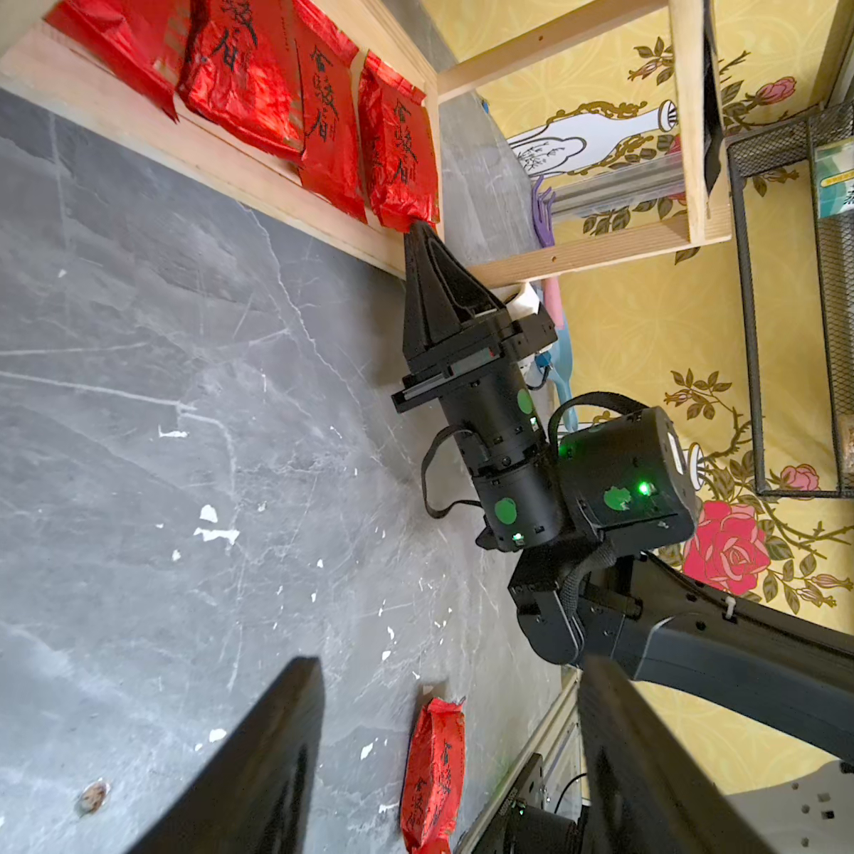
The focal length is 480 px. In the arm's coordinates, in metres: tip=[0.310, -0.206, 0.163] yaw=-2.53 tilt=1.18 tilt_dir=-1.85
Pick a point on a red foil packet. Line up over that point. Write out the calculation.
Red foil packet: at (394, 119)
Where the gripper would land: (47, 600)
Gap right in the picture ≈ 0.134 m
Gap up in the picture ≈ 0.252 m
Picture right, in the arm's axes = (cos(yaw), sin(yaw)) = (cos(-2.53), sin(-2.53)) = (-0.819, -0.574)
Picture up, in the arm's axes = (-sin(yaw), cos(yaw)) = (0.574, -0.819)
Move = gap right × picture right + gap up × picture up = 0.134 × (-0.819, -0.574) + 0.252 × (0.574, -0.819) = (0.035, -0.283) m
Goal = tip + move = (0.310, -0.206) + (0.035, -0.283) = (0.345, -0.489) m
Length of the move = √(0.035² + (-0.283)²) = 0.285 m
Already lined up (within 0.02 m)? 0.285 ≥ 0.02, so no
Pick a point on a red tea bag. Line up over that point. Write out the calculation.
Red tea bag: at (243, 84)
Where the gripper would land: (47, 600)
Gap right in the picture ≈ 0.032 m
Gap up in the picture ≈ 0.199 m
Picture right, in the arm's axes = (cos(yaw), sin(yaw)) = (cos(-2.53), sin(-2.53)) = (-0.819, -0.574)
Picture up, in the arm's axes = (-sin(yaw), cos(yaw)) = (0.574, -0.819)
Move = gap right × picture right + gap up × picture up = 0.032 × (-0.819, -0.574) + 0.199 × (0.574, -0.819) = (0.088, -0.181) m
Goal = tip + move = (0.310, -0.206) + (0.088, -0.181) = (0.398, -0.387) m
Length of the move = √(0.088² + (-0.181)²) = 0.201 m
Already lined up (within 0.02 m)? 0.201 ≥ 0.02, so no
